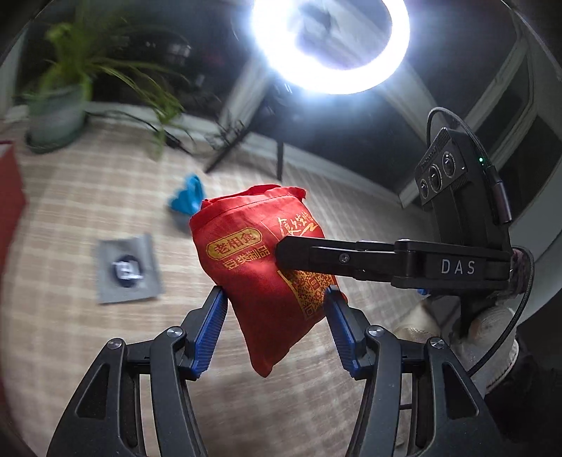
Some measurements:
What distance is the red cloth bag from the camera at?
0.116 meters
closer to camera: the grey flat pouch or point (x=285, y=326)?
Point (x=285, y=326)
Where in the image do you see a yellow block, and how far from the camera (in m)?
I can't spot any yellow block.
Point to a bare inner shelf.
I can't tell, because I don't see any bare inner shelf.
